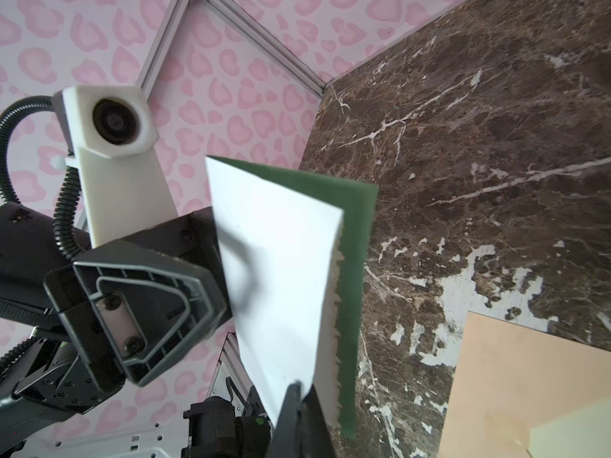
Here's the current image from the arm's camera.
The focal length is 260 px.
| closer one (the point at (x=197, y=107), the point at (x=175, y=239)) | the point at (x=175, y=239) |
| front-most of the point at (x=28, y=213), the point at (x=151, y=408) | the point at (x=28, y=213) |
| farther of the point at (x=392, y=276) and the point at (x=583, y=383) | the point at (x=392, y=276) |
| the point at (x=10, y=264) depth (from camera) | 6.1 inches |
| spatial distance the point at (x=583, y=383) to the point at (x=28, y=213) | 16.5 inches |
